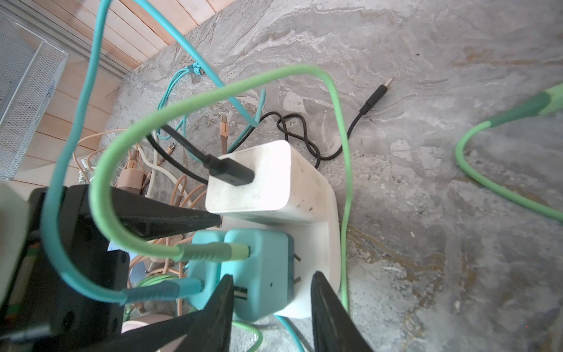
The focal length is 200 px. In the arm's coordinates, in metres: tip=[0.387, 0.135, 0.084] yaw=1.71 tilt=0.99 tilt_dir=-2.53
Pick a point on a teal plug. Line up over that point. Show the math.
Teal plug: pixel (262, 274)
Where the gripper would land: (266, 283)
Offset right in the image ≈ -0.002 m
Offset up in the image ≈ 0.003 m
Image right, in the arm's axes = (cos(yaw), sin(yaw)) = (cos(1.71), sin(1.71)) = (-0.139, 0.990)
Image up, in the arm's axes = (-sin(yaw), cos(yaw)) = (-0.990, -0.139)
Move = offset right × image right + offset up × image up = -0.002 × (-0.139, 0.990) + 0.003 × (-0.990, -0.139) = (-0.003, -0.002) m
Goal = tip + move = (0.387, 0.135) + (-0.003, -0.002) = (0.384, 0.133) m
Distance to move = √((-0.003)² + (-0.002)²) = 0.004 m
Lined up before the move (within 0.02 m)? 0.004 < 0.02, so yes
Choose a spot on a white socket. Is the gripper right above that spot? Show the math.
White socket: pixel (322, 243)
Where the gripper would land: (266, 283)
Offset right in the image ≈ 0.017 m
Offset up in the image ≈ 0.018 m
Image right, in the arm's axes = (cos(yaw), sin(yaw)) = (cos(1.71), sin(1.71)) = (-0.139, 0.990)
Image up, in the arm's axes = (-sin(yaw), cos(yaw)) = (-0.990, -0.139)
Move = offset right × image right + offset up × image up = 0.017 × (-0.139, 0.990) + 0.018 × (-0.990, -0.139) = (-0.020, 0.014) m
Goal = tip + move = (0.387, 0.135) + (-0.020, 0.014) = (0.367, 0.149) m
Distance to move = √((-0.020)² + 0.014²) = 0.024 m
Lined up (within 0.02 m)? 0.024 ≥ 0.02, so no
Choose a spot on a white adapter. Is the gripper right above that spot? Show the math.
White adapter: pixel (262, 182)
Where the gripper would land: (266, 283)
Offset right in the image ≈ 0.007 m, ignoring height (the point only appears left of the landing spot because of the viewpoint)
Offset up in the image ≈ 0.042 m
Image right, in the arm's axes = (cos(yaw), sin(yaw)) = (cos(1.71), sin(1.71)) = (-0.139, 0.990)
Image up, in the arm's axes = (-sin(yaw), cos(yaw)) = (-0.990, -0.139)
Move = offset right × image right + offset up × image up = 0.007 × (-0.139, 0.990) + 0.042 × (-0.990, -0.139) = (-0.043, 0.001) m
Goal = tip + move = (0.387, 0.135) + (-0.043, 0.001) = (0.344, 0.136) m
Distance to move = √((-0.043)² + 0.001²) = 0.043 m
Lined up (within 0.02 m)? 0.043 ≥ 0.02, so no
